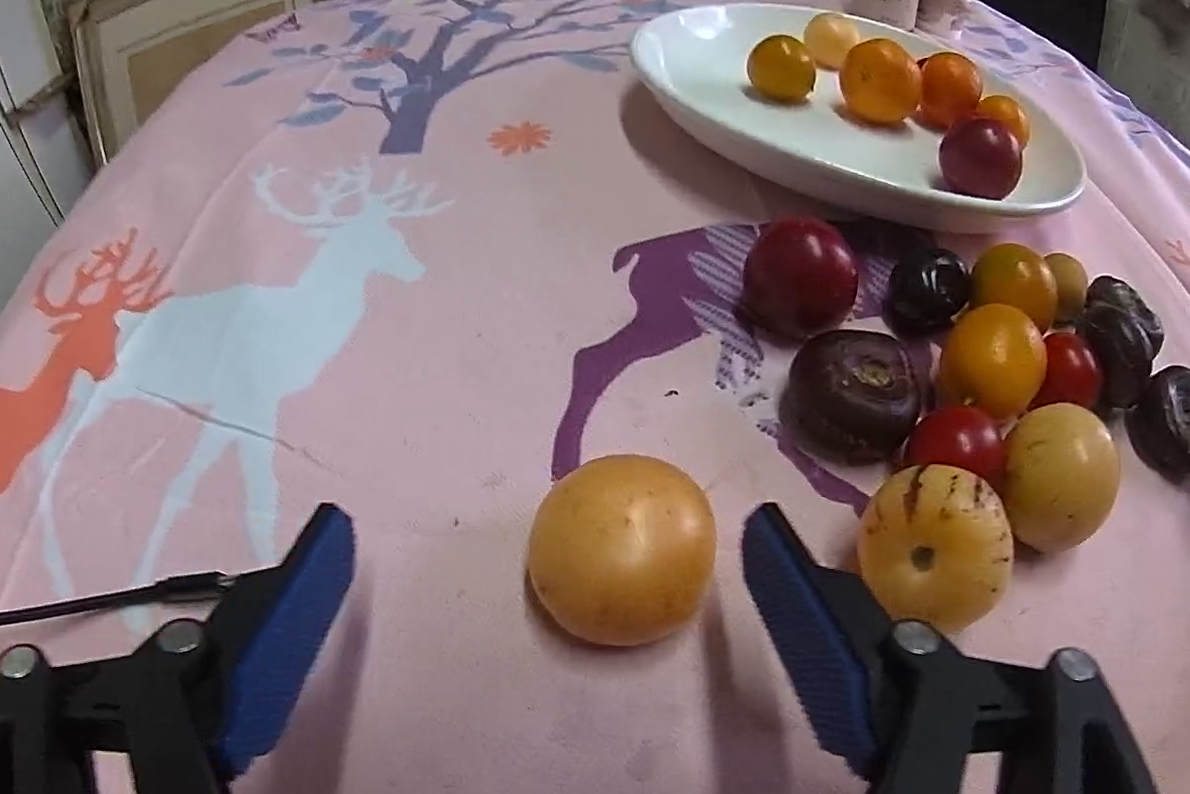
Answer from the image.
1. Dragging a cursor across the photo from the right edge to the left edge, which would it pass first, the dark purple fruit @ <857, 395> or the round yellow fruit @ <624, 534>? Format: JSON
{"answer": "the dark purple fruit"}
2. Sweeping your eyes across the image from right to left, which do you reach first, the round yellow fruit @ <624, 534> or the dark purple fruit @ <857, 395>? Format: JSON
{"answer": "the dark purple fruit"}
